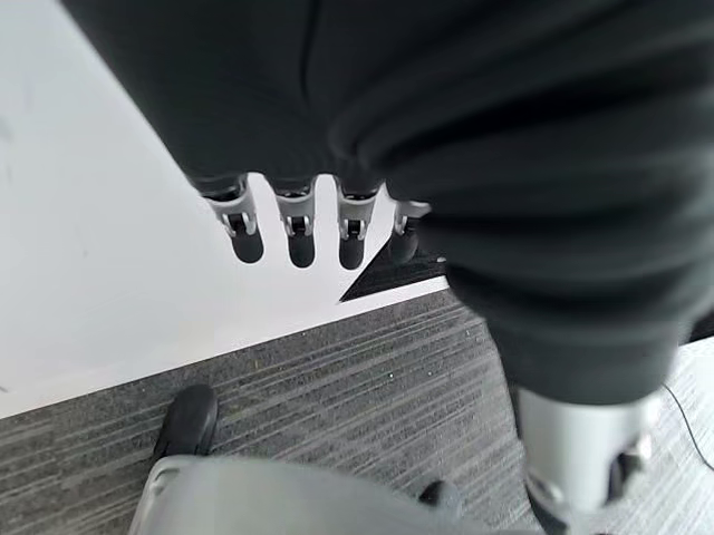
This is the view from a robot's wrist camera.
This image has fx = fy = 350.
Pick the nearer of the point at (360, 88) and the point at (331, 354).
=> the point at (360, 88)
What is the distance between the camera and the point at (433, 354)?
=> around 75.0 cm
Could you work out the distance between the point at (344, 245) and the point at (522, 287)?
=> around 11.9 cm
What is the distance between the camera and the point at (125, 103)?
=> around 17.5 cm
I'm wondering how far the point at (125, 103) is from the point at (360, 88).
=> around 17.8 cm
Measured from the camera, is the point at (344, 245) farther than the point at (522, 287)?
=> yep
